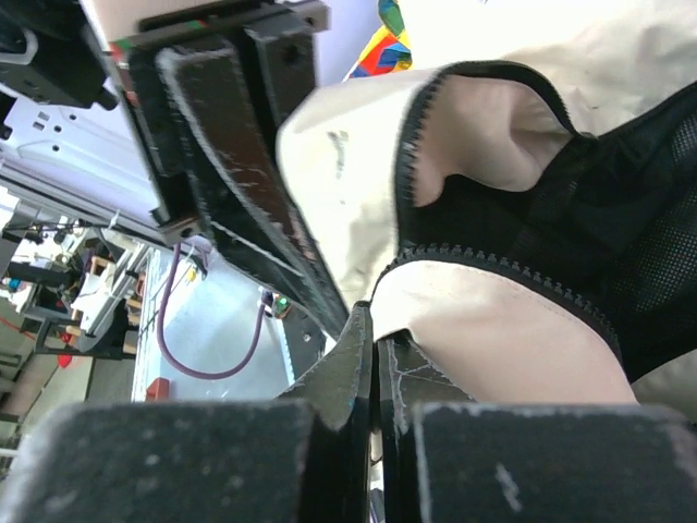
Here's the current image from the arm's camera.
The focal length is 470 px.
Depth reading at the spot at pixel (149, 349)?
A) 24.5 centimetres B) 49.4 centimetres C) 12.1 centimetres D) 99.6 centimetres
D)
Let me know how far beyond the spot at pixel (486, 343) the spot at pixel (216, 274) sits along the viewing direction.
A) 75.2 centimetres B) 45.6 centimetres C) 123.8 centimetres
A)
How far is the spot at pixel (195, 87) from me, looking through this camera?
A) 23.6 centimetres B) 5.8 centimetres C) 9.3 centimetres D) 14.8 centimetres
D)
checking depth order, the spot at pixel (56, 120) or the spot at pixel (208, 280) nearer the camera?
A) the spot at pixel (56, 120) B) the spot at pixel (208, 280)
A)
camera to the spot at pixel (294, 156) distance pls
A) 16.6 centimetres B) 50.7 centimetres C) 29.0 centimetres D) 9.5 centimetres
A)
